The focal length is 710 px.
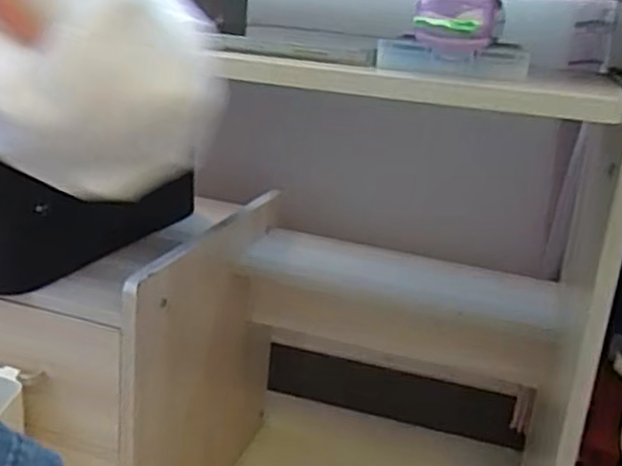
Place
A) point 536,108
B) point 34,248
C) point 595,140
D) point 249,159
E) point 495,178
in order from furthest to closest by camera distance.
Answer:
point 249,159
point 495,178
point 595,140
point 34,248
point 536,108

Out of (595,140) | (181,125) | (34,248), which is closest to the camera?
(181,125)

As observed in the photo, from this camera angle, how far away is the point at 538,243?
1.045m

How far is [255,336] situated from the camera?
1.030m

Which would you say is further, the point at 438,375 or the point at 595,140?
the point at 438,375

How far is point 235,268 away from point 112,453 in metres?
0.259

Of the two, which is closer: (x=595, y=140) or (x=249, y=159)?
(x=595, y=140)

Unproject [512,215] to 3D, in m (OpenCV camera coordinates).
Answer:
(0.296, -0.025, 1.037)

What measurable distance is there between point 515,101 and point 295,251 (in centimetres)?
54.1

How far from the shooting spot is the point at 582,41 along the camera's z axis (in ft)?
3.124

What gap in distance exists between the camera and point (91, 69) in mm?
330

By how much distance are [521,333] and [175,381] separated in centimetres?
46.2

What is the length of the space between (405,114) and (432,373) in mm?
413

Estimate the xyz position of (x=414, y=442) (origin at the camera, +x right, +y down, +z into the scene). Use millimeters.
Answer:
(162, 328, 1124)

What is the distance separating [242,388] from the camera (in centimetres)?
105.6

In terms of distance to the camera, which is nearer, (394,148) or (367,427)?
(394,148)

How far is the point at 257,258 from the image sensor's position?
91.8cm

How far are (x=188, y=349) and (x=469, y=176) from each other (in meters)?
0.466

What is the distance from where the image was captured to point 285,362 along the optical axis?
1.194 meters

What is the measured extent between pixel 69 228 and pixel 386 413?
25.46 inches

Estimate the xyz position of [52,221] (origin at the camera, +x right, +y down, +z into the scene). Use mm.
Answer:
(-258, -11, 714)

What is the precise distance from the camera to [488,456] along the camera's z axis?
1.095 metres

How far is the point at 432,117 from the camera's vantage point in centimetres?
97.5
